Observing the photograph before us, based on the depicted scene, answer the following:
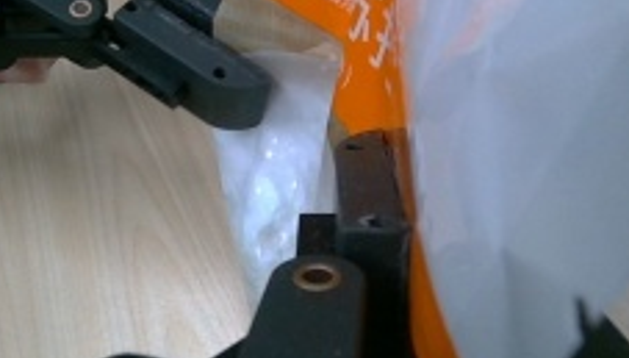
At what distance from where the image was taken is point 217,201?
226 millimetres

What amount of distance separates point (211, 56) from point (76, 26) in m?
0.032

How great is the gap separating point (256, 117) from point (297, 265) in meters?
0.079

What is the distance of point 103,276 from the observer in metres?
0.227

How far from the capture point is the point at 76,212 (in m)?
0.248

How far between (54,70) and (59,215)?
0.292 feet

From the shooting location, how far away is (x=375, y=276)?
0.263ft

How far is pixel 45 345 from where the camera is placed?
221 mm

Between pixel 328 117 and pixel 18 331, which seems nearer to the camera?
pixel 328 117

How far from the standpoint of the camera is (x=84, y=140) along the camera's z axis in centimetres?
26.7

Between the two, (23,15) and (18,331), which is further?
(18,331)

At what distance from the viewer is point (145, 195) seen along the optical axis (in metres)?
0.240

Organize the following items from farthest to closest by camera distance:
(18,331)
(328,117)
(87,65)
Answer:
(18,331)
(87,65)
(328,117)

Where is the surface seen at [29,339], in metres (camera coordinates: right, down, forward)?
(-0.103, 0.058, 0.225)

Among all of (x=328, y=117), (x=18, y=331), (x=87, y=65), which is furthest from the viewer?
(x=18, y=331)

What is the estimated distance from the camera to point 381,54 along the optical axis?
0.359ft

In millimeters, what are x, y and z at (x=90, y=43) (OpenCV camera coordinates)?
(-54, -33, 144)

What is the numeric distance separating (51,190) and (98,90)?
52 millimetres

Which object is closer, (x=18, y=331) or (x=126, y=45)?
(x=126, y=45)

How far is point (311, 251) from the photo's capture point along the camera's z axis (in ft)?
0.289

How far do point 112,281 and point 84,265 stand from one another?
16 mm

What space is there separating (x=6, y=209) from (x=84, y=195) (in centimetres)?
4.0

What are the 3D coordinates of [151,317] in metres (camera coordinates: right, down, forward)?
(-0.056, 0.047, 0.212)
